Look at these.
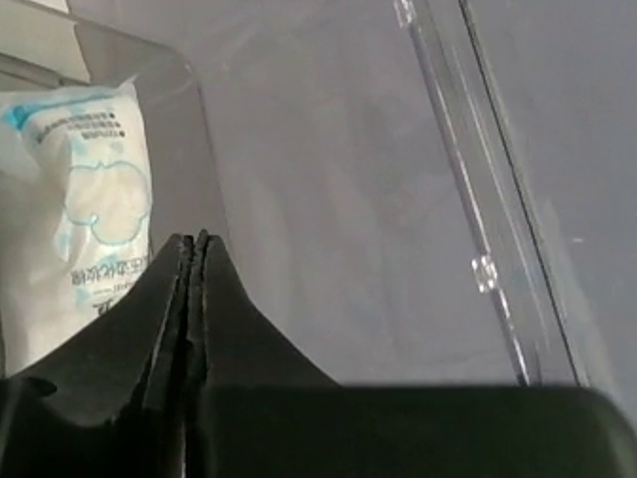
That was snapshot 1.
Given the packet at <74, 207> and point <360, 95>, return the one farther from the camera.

That would be point <360, 95>.

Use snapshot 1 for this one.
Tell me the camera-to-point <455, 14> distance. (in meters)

0.447 meters from the camera.

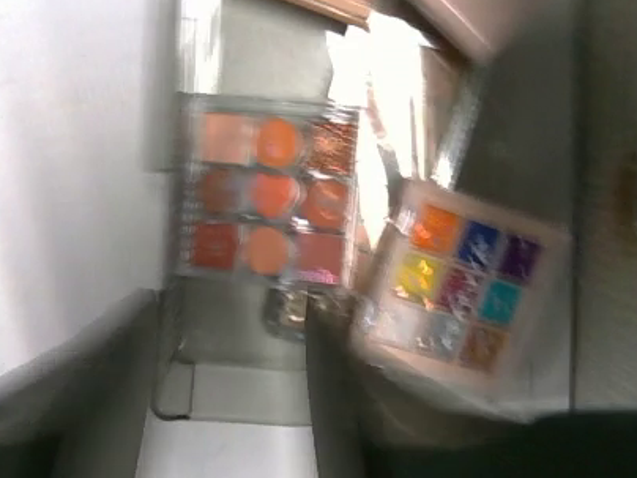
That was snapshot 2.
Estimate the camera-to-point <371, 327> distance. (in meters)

That's 0.242 meters.

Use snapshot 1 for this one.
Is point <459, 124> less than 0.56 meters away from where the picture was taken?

yes

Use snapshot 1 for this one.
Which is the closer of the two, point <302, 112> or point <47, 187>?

Point <47, 187>, it seems.

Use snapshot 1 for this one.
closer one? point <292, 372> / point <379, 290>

point <292, 372>

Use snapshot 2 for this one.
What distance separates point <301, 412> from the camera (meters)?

Roughly 0.081 meters from the viewpoint.

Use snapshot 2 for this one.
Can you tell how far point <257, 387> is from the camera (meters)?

Roughly 0.264 meters.

